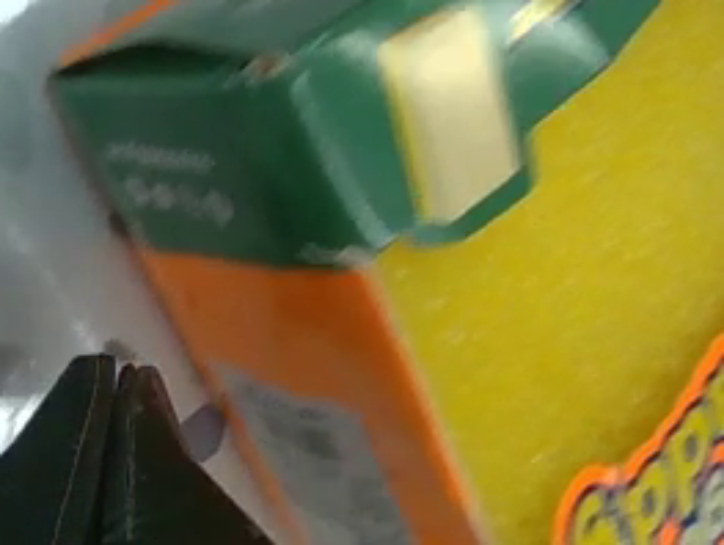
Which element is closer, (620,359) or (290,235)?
(290,235)

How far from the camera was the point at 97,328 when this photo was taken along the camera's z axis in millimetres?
167

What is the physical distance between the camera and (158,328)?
0.571 feet

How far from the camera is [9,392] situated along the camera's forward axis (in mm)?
160

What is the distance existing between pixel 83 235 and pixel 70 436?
0.196 ft

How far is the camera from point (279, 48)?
106 mm

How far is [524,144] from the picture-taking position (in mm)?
122

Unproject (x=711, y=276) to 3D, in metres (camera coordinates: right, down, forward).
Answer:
(0.044, 0.000, 0.147)

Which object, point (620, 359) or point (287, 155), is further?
point (620, 359)

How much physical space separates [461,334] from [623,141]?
0.031 m

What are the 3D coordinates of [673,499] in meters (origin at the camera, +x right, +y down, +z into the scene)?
(0.039, 0.029, 0.149)

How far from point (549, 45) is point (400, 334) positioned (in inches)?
1.41

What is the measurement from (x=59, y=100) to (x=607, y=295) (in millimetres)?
81

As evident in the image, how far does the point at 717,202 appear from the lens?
0.479 ft

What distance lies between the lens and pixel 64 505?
0.092m

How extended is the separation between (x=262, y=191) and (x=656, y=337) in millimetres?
56

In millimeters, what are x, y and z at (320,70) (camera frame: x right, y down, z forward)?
(-4, -20, 106)

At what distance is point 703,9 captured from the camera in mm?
139

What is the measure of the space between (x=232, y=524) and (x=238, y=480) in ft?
0.326

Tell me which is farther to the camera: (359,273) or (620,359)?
(620,359)

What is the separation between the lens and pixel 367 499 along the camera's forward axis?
0.486 ft
